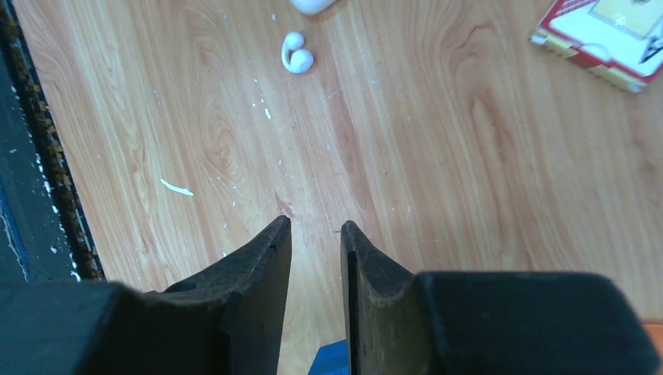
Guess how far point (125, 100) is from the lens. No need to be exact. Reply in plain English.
The distance from the camera to point (125, 100) is 0.29 m.
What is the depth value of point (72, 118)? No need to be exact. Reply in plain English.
In this image, the depth of point (72, 118) is roughly 0.31 m.
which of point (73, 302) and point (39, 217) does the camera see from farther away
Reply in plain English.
In terms of distance to the camera, between point (73, 302) and point (39, 217) the larger belongs to point (39, 217).
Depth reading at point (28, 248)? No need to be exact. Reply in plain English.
Point (28, 248) sits 0.34 m from the camera.
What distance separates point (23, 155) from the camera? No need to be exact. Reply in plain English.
Looking through the camera, point (23, 155) is about 0.33 m away.
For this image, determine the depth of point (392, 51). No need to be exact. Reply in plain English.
Looking through the camera, point (392, 51) is about 0.23 m away.
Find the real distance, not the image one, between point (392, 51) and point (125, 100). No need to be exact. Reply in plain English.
Measured point to point, point (392, 51) and point (125, 100) are 0.23 m apart.
